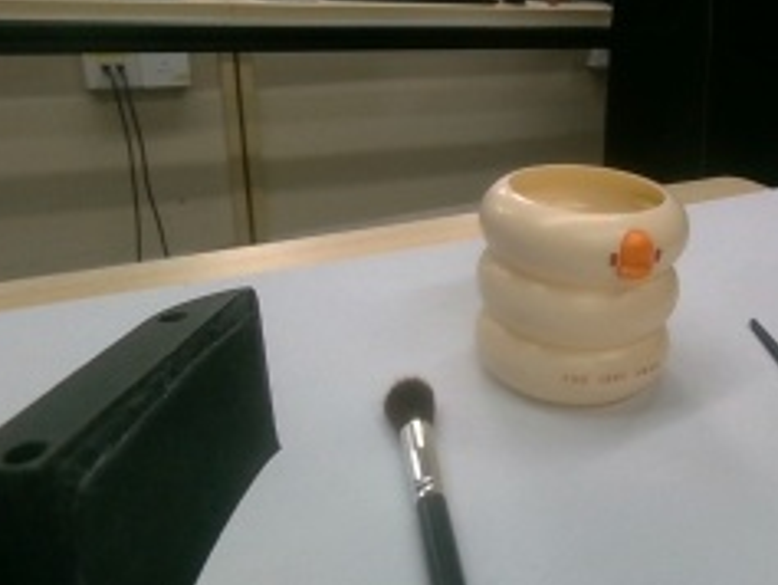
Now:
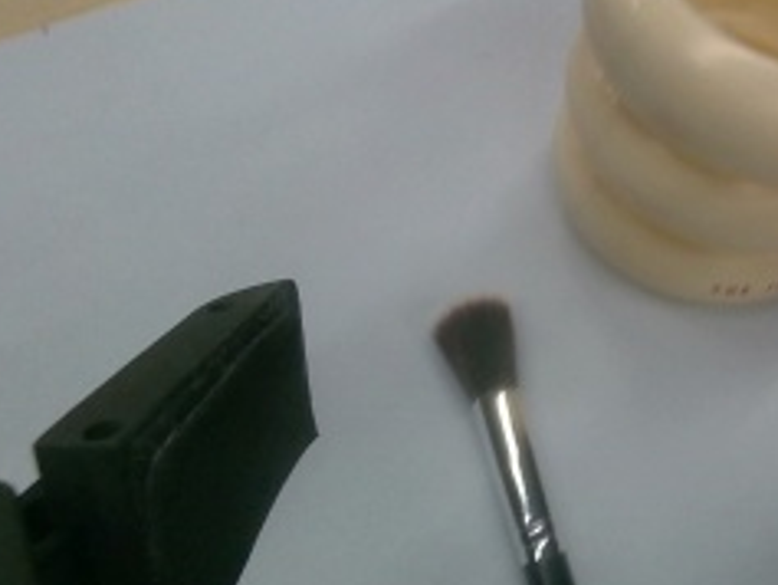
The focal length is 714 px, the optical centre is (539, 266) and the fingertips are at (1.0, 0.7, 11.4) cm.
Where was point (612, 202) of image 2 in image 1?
[507, 331]
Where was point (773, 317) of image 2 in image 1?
[620, 418]
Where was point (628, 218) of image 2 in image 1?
[513, 337]
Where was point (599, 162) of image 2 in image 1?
[497, 307]
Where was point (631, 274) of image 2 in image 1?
[520, 384]
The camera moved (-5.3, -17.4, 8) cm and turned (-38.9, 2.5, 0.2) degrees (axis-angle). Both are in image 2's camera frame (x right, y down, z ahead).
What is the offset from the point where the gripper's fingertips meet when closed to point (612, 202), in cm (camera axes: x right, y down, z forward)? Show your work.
Match in image 1: (507, 331)
Lens distortion: small
Corrected for the turn = (507, 331) rotated by (38.9, -2.5, -0.2) degrees = (464, -211)
Disparity in y = -211 − 202 = -413 px
Pixels from centre = -211 − 266 = -477 px
Depth = (focal length × move down − pixels from centre × move ahead) ÷ disparity = (714 × (-17.4) − (-477) × 8) ÷ (-413) = (-12423.6 − (-3816)) ÷ (-413) = -8607.6 ÷ (-413) = 20.8 cm
Right of the camera = (x − centre x) × depth ÷ focal length = (612 − 539) × 20.8 ÷ 714 = 2.1 cm
Down from the camera = (y − centre y) × depth ÷ focal length = (202 − 266) × 20.8 ÷ 714 = -1.9 cm
Offset = (right, down, depth) − fingertips = (2.1, -1.9, 20.8) − (1.0, 0.7, 11.4) = (1.1, -2.6, 9.4) cm
Between the fingers? no
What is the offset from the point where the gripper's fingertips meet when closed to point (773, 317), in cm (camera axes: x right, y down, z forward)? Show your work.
Match in image 1: (620, 418)
Lens distortion: small
Corrected for the turn = (620, 418) rotated by (38.9, -2.5, -0.2) degrees = (593, -96)
Disparity in y = -96 − 317 = -413 px
Pixels from centre = -96 − 266 = -362 px
Depth = (focal length × move down − pixels from centre × move ahead) ÷ disparity = (714 × (-17.4) − (-362) × 8) ÷ (-413) = (-12423.6 − (-2896)) ÷ (-413) = -9527.6 ÷ (-413) = 23.1 cm
Right of the camera = (x − centre x) × depth ÷ focal length = (773 − 539) × 23.1 ÷ 714 = 7.6 cm
Down from the camera = (y − centre y) × depth ÷ focal length = (317 − 266) × 23.1 ÷ 714 = 1.7 cm
Offset = (right, down, depth) − fingertips = (7.6, 1.7, 23.1) − (1.0, 0.7, 11.4) = (6.6, 1.0, 11.7) cm
Between the fingers? no
